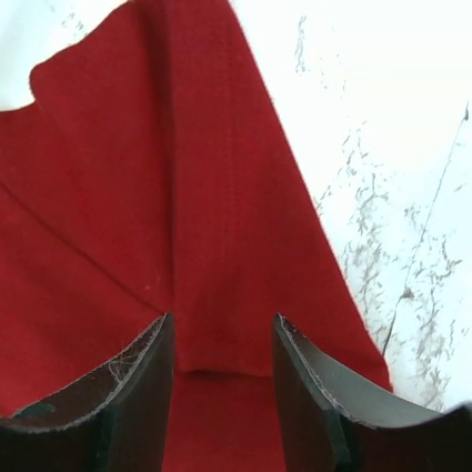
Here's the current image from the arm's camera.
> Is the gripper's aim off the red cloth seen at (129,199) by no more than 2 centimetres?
No.
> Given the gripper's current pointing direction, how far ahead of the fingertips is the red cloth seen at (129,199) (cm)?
About 5.5 centimetres.
